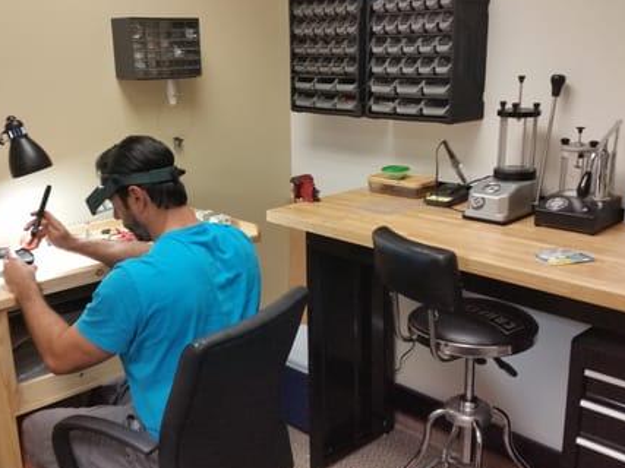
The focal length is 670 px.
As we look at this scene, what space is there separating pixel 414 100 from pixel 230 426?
58.0 inches

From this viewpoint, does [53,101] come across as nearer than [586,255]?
No

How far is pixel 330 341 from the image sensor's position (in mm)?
2384

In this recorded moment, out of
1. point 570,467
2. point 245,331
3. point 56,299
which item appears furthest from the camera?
point 56,299

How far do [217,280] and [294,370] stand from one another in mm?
1204

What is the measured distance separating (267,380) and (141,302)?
312 millimetres

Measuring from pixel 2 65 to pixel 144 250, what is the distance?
825 millimetres

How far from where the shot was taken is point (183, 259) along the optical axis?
144cm

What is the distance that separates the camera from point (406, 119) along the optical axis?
2.43 metres

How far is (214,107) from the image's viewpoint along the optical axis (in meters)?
2.82

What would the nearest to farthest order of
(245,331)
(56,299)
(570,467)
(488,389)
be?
1. (245,331)
2. (570,467)
3. (56,299)
4. (488,389)

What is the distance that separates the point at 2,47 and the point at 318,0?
3.87 feet

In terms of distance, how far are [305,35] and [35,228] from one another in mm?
1325

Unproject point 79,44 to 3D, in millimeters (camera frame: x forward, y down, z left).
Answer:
(2354, -681, 836)

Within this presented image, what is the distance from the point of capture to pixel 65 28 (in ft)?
7.56

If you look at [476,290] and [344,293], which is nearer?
[476,290]

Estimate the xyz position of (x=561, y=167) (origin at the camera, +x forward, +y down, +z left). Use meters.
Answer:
(2.23, -0.22, -0.82)

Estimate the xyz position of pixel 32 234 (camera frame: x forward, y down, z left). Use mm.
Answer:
(2056, 2, 879)

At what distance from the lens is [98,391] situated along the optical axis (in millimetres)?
2328

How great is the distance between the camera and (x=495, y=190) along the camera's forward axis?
2110 millimetres

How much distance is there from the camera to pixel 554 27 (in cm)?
219

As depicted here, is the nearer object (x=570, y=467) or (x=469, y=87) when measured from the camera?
(x=570, y=467)

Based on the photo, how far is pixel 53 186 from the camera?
2.39m
